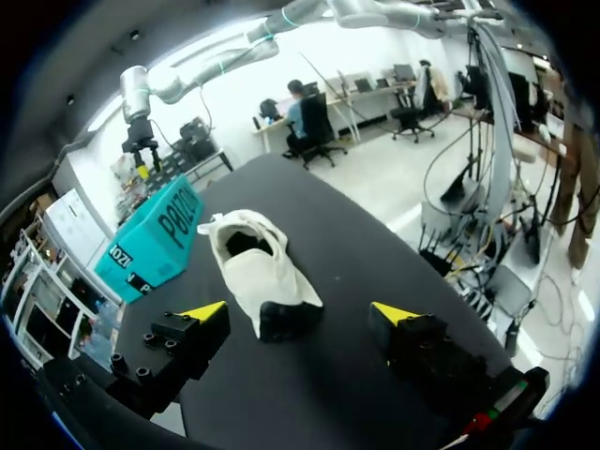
Is the spot at <247, 172> at less than 1.3 m from the camera? Write 1 for yes and 0 for no.
1
depth of the spot at <286, 300>
Report lengths in meters. Roughly is fine.
0.2 m.
Depth estimate for the spot at <247, 98>, please. Report lengths in meters. Roughly is fine.
Estimated at 2.6 m.
Distance of the spot at <142, 156> from the lens (meters)? Roughly is fine.
About 2.2 m.
Which has the larger distance to the camera, the spot at <436, 98> or the spot at <370, 262>?
That would be the spot at <436, 98>.
How far does the spot at <454, 127> lie from the point of view of this shot (meters)? Roughly is fine.
The spot at <454, 127> sits about 2.3 m away.
Checking: how far is the spot at <436, 98> from the spot at <142, 156> (meters)? Roughly is fine.
That's roughly 5.3 m.
